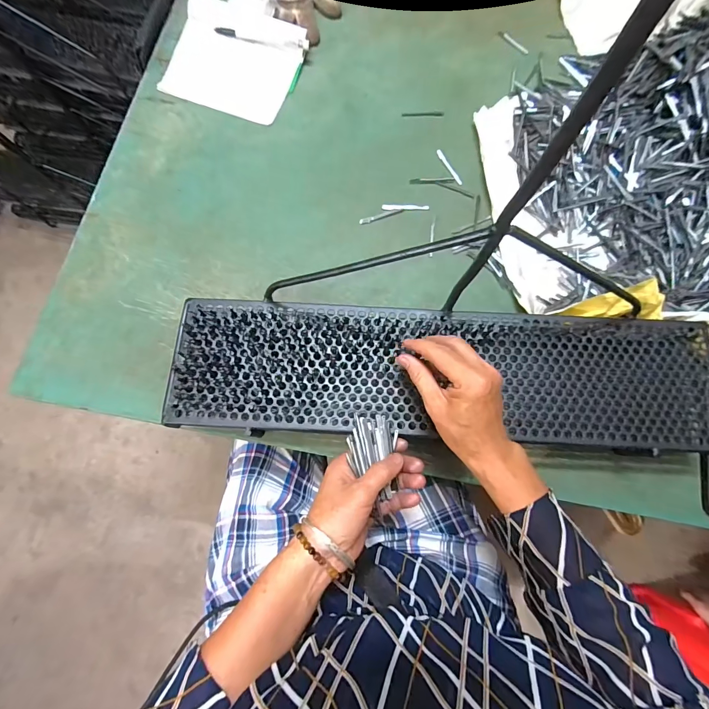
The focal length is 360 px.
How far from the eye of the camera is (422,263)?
499mm

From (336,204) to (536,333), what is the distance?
0.326 m

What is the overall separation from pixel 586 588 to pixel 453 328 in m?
0.255

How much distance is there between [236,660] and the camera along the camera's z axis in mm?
267

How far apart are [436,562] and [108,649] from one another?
3.282ft

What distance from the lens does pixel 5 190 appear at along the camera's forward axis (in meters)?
1.137

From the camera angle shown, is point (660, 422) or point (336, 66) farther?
point (336, 66)

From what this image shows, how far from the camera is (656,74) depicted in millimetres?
529

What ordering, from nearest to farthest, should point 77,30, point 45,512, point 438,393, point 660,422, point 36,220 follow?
point 438,393 → point 660,422 → point 77,30 → point 45,512 → point 36,220

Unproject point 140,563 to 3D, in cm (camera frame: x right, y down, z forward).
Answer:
(-57.5, 56.2, 95.6)

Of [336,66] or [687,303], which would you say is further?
[336,66]

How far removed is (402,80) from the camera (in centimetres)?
58.4

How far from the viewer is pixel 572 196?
51.3cm

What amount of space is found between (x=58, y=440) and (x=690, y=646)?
1.732m

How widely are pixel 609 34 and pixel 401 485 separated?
31.63 inches

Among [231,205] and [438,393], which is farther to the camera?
[231,205]

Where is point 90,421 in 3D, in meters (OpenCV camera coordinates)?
(-0.789, 0.201, 1.062)

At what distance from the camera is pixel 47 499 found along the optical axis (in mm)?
981

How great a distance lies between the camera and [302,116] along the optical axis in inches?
22.32

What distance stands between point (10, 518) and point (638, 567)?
1.807m

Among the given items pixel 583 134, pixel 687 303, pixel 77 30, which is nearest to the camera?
pixel 687 303

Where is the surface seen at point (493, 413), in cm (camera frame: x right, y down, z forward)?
(11.9, 5.1, 30.5)

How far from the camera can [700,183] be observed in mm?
498
